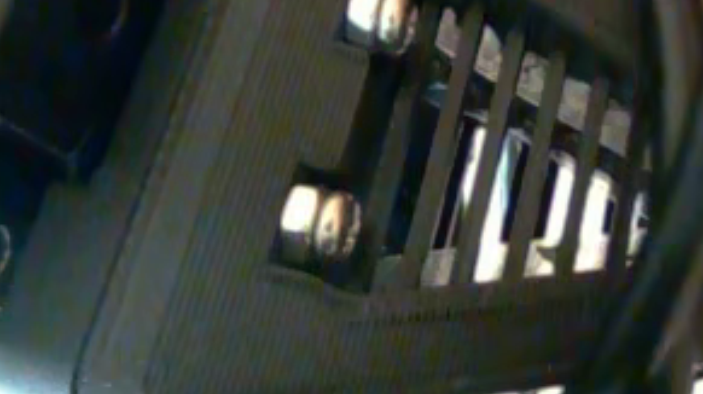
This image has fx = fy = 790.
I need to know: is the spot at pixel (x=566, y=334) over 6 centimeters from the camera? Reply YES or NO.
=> YES
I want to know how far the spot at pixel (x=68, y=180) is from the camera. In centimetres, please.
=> 7.4
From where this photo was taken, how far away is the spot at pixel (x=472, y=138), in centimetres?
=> 8.4
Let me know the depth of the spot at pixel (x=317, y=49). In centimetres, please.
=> 7.0
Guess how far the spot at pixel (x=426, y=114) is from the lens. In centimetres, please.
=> 8.2
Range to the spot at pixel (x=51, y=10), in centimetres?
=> 6.6
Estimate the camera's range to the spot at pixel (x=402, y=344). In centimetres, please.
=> 7.2
